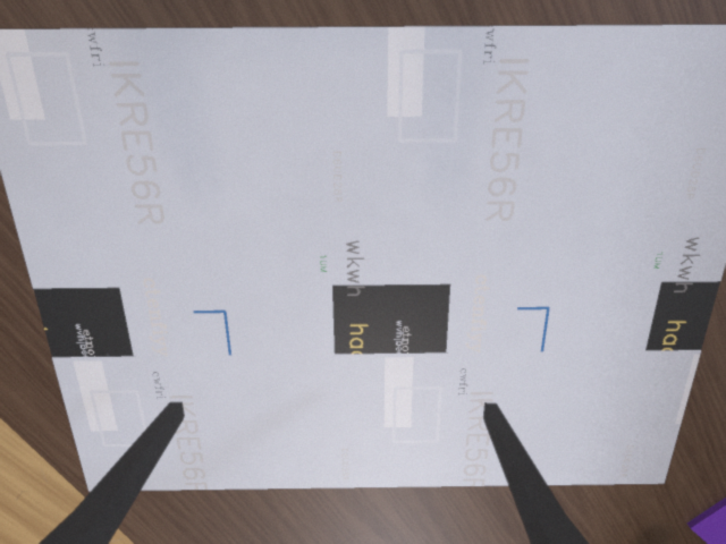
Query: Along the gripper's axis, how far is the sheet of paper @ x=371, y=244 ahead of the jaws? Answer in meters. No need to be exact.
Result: 0.07 m forward.
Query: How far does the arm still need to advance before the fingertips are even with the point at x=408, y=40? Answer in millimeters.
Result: Approx. 66 mm.
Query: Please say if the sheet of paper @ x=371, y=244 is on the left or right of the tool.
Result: Right for the sheet of paper @ x=371, y=244.
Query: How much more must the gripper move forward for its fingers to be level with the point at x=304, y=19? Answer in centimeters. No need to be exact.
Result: Approximately 7 cm.
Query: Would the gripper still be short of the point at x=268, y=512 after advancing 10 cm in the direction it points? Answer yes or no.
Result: no
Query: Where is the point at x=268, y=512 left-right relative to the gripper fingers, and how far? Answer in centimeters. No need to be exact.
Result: It's 4 cm left.
